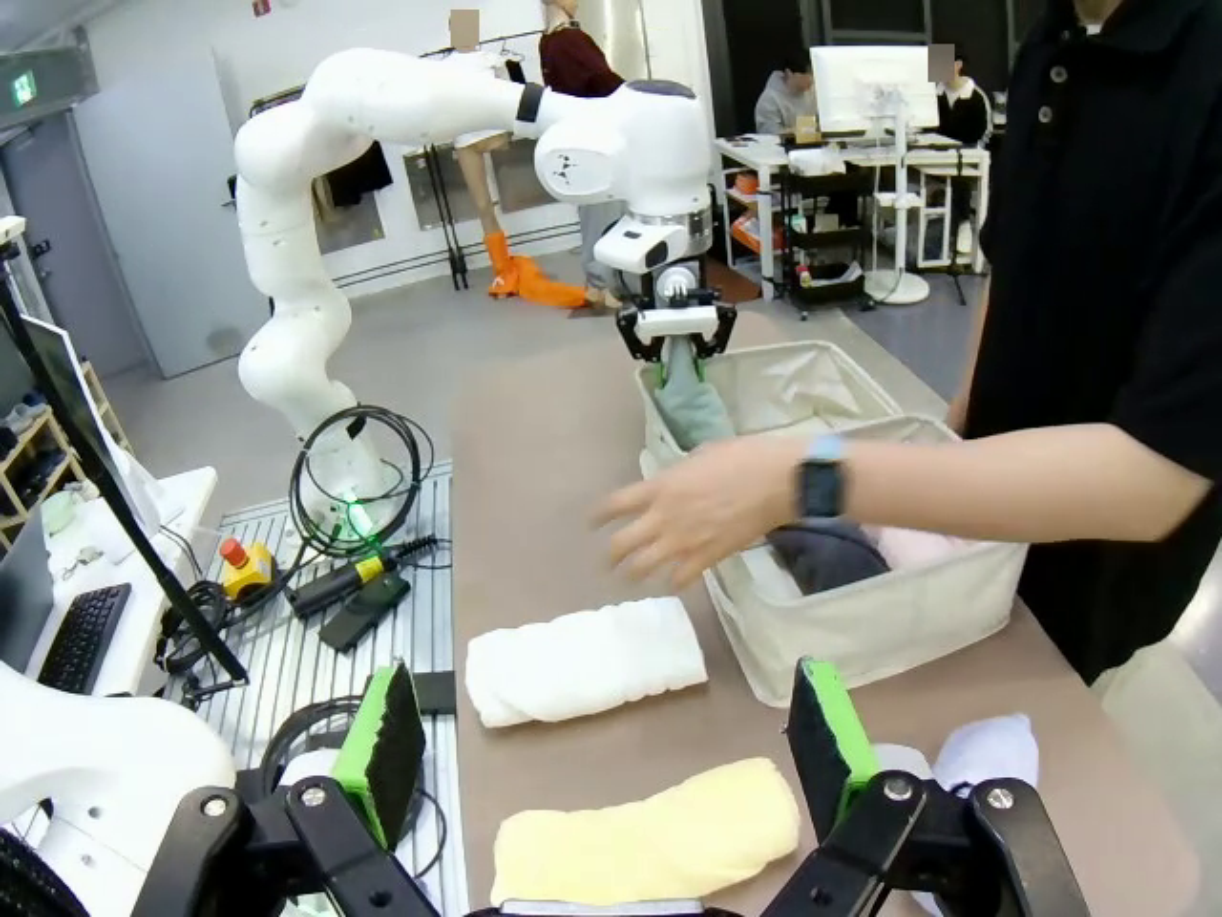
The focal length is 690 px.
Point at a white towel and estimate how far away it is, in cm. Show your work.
Position in the image: (583, 663)
Endpoints: (469, 689), (696, 638)
Apparent span = √((696 − 469)² + (689 − 638)²) = 233 px
Real span ≈ 21.2 cm
Depth = focal length × real span ÷ apparent span = 690 × 21.2 ÷ 233 = 62.8 cm
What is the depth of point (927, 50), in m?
2.843
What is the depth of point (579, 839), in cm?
46.1
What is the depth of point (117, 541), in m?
1.113
